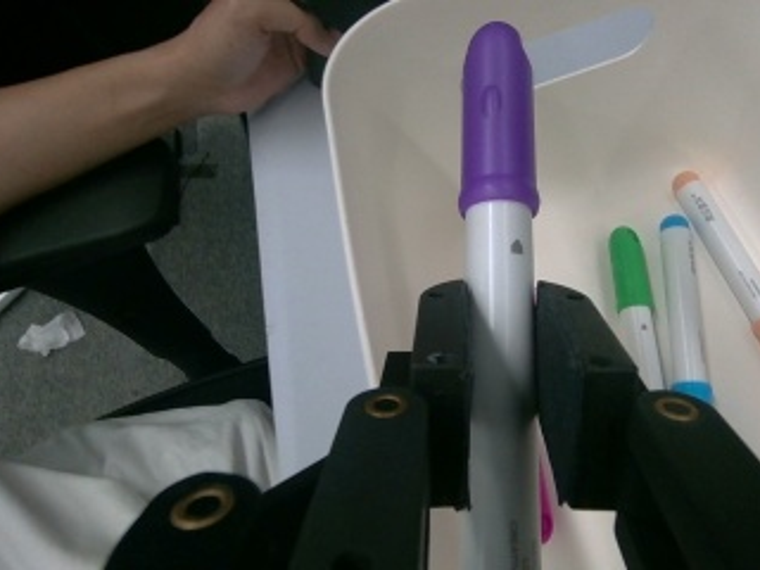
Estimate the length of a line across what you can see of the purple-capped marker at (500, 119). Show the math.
Real span ≈ 1.5 cm
Edges: (464, 119), (533, 119)
Span in the image = 533 − 464 = 69 px
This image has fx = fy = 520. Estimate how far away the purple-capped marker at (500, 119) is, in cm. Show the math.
Distance = focal length × real span ÷ span in the image = 520 × 1.5 ÷ 69 = 11.3 cm
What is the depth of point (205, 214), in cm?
122.2
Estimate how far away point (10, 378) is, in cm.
112.1
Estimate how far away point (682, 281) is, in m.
0.25
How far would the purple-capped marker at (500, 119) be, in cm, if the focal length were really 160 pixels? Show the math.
Distance = focal length × real span ÷ span in the image = 160 × 1.5 ÷ 69 = 3.5 cm
